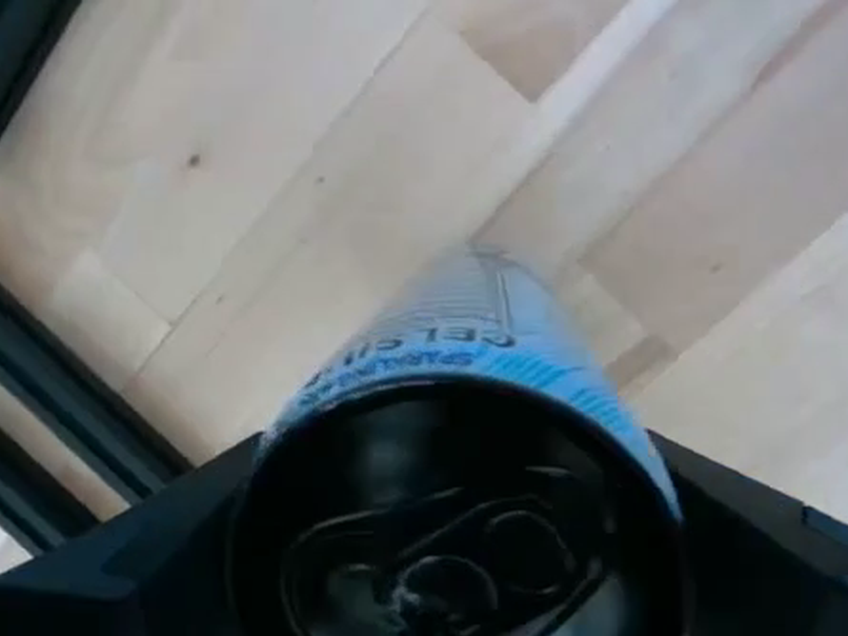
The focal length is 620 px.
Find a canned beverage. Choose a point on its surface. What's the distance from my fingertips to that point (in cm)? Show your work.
Where the fingertips would meet: at (436, 457), depth ≈ 11.0 cm
Canned beverage: at (456, 545), depth ≈ 7.1 cm
Forward = object depth - fingertip depth = 7.1 - 11.0 = -3.9 cm
Right of the fingertips ≈ -0.1 cm
Down from the fingertips ≈ 0.4 cm
Straight-line distance = √(forward² + right² + down²) = √((-3.9)² + (-0.1)² + 0.4²) = 3.9 cm
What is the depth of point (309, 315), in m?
0.227
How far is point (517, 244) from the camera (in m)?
0.207
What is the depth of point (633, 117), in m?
0.191
